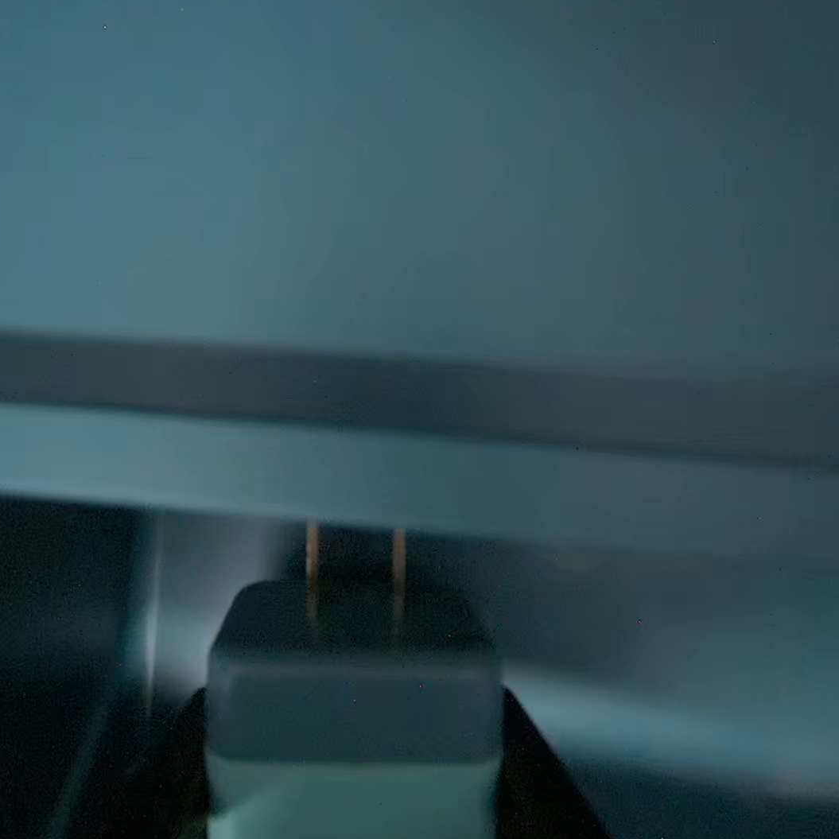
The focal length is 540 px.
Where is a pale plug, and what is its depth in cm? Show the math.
Position in the image: (351, 737)
Endpoints: (207, 711), (503, 711)
Span in the image = 503 - 207 = 296 px
True span ≈ 3.8 cm
Depth = focal length * true span / span in the image = 540 * 3.8 / 296 = 6.9 cm
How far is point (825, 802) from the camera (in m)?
0.111
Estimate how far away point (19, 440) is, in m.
0.041
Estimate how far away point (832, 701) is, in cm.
11.0
